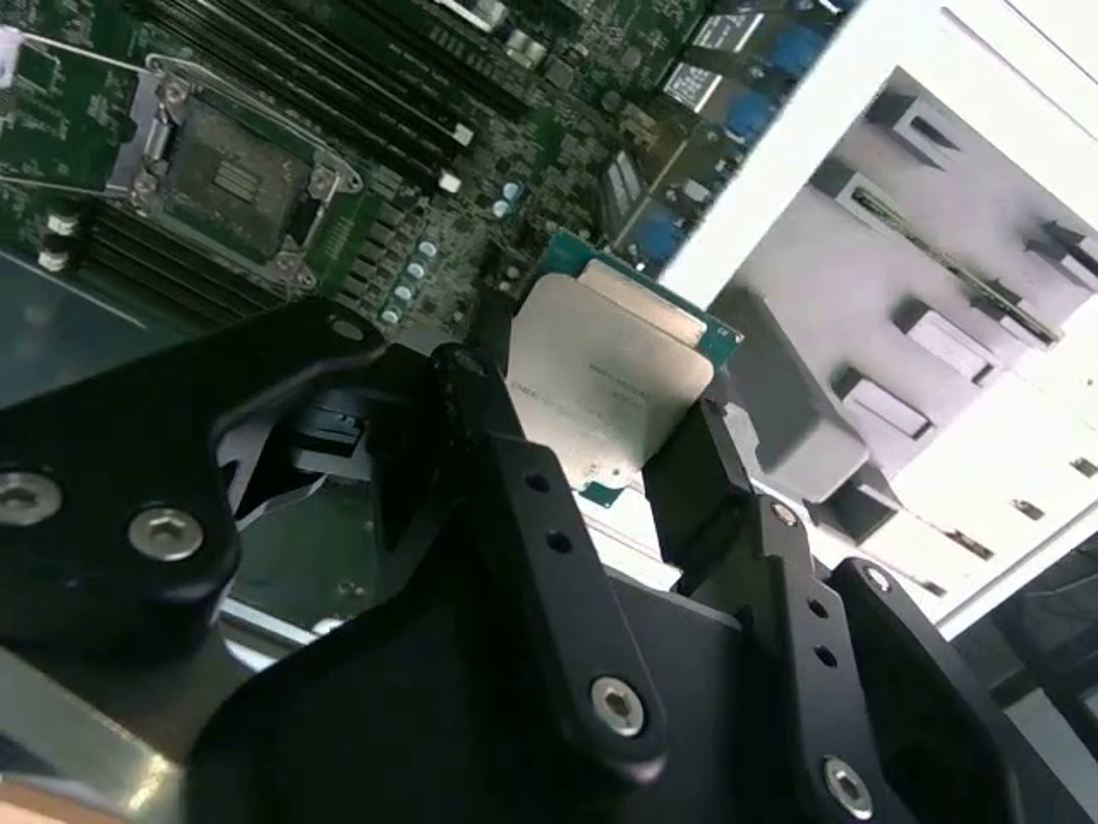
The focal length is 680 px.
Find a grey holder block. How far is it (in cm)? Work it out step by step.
Pixel: (913, 121)
Edge pixels: (902, 145), (932, 107)
Apparent size = sqrt((932 - 902)^2 + (145 - 107)^2) = 48 px
Real size ≈ 2.0 cm
Depth = focal length * real size / apparent size = 680 * 2.0 / 48 = 28.3 cm
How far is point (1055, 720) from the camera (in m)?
1.584
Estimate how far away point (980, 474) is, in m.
0.414
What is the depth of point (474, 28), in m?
0.286
